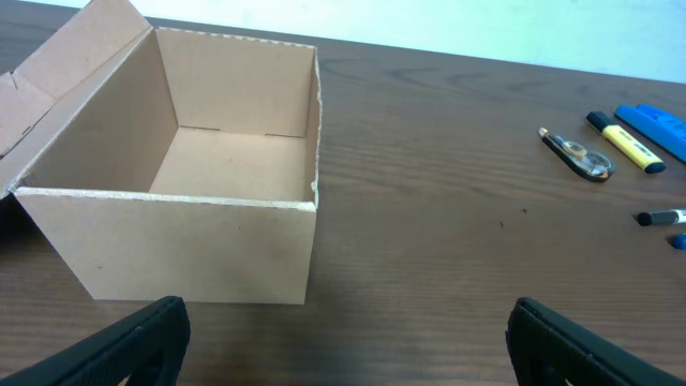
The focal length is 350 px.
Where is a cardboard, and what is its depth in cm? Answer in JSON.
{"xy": [158, 173], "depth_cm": 30.5}
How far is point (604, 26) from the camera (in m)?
0.60
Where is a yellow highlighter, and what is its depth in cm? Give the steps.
Location: (613, 133)
Opposite edges: (589, 114), (659, 171)
Size in pixels = √((659 - 589)² + (171 - 114)²) = 90 px
Real size ≈ 11.3 cm
Distance = focal length · real size / size in pixels = 350 · 11.3 / 90 = 43.9 cm
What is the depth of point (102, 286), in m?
0.21
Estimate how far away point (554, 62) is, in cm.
64.4
